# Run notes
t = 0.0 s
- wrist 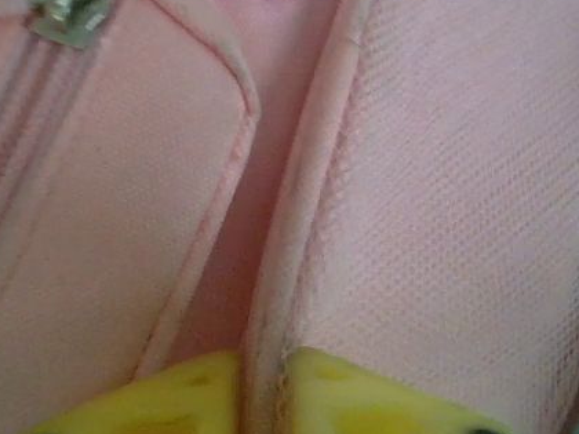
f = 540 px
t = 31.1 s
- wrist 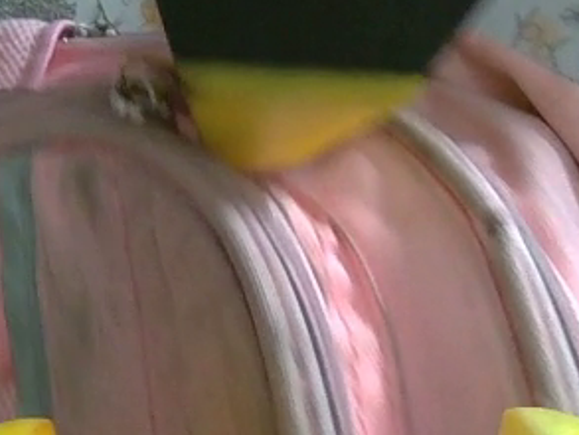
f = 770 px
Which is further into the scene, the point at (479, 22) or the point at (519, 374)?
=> the point at (479, 22)
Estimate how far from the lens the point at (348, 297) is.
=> roughly 12.7 cm
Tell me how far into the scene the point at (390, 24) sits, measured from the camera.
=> roughly 10.1 cm
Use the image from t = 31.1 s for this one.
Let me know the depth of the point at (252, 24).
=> roughly 9.7 cm
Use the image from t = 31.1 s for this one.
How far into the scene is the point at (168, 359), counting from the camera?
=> roughly 12.4 cm
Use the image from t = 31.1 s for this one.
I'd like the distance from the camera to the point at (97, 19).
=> roughly 34.9 cm
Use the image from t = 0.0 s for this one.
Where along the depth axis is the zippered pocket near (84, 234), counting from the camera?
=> roughly 8.9 cm
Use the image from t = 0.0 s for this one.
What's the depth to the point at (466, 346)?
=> roughly 11.7 cm
